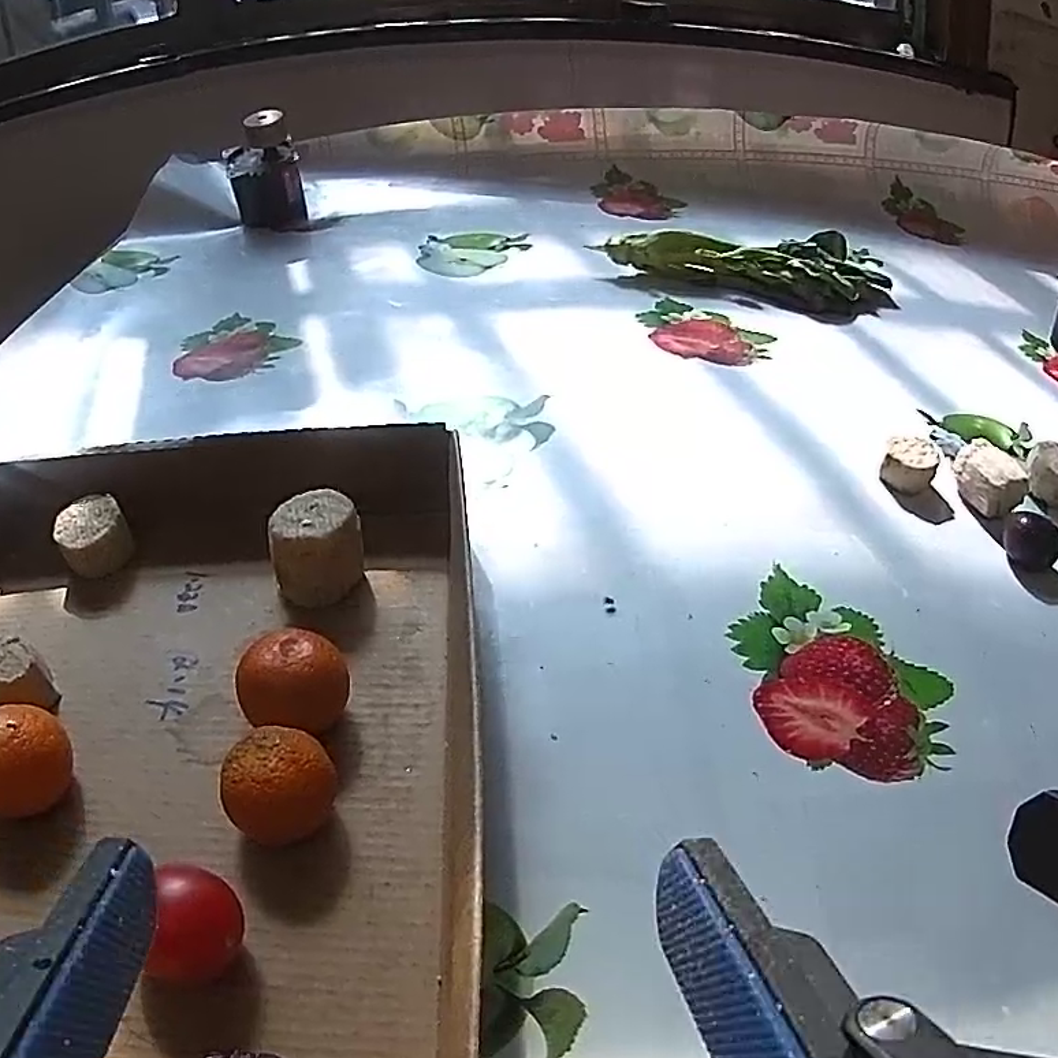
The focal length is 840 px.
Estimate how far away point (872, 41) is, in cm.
101.9
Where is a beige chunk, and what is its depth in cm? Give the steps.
Pixel: (316, 546)
Opposite edges: (306, 494), (327, 603)
Size in pixels = √((327 - 306)² + (603 - 494)²) = 111 px
Actual size ≈ 3.8 cm
Depth = focal length × actual size / size in pixels = 840 × 3.8 / 111 = 28.8 cm
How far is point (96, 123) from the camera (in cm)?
113.7
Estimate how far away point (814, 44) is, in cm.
97.7
